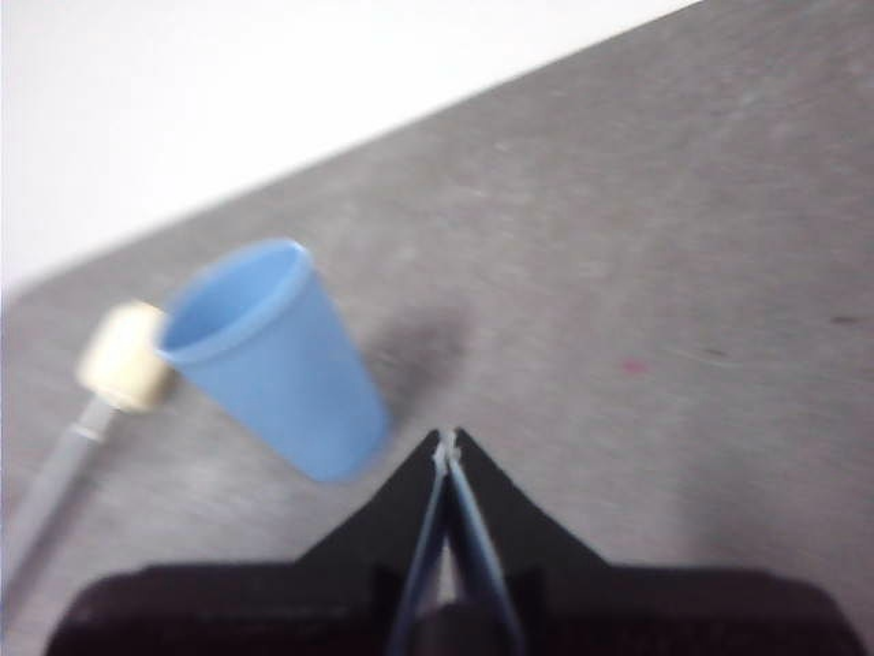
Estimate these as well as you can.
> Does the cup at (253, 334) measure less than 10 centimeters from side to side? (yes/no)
Yes.
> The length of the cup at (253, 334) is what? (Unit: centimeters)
I make the cup at (253, 334) about 13 centimeters.
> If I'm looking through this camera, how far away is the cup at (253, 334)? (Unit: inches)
About 10 inches from the camera.
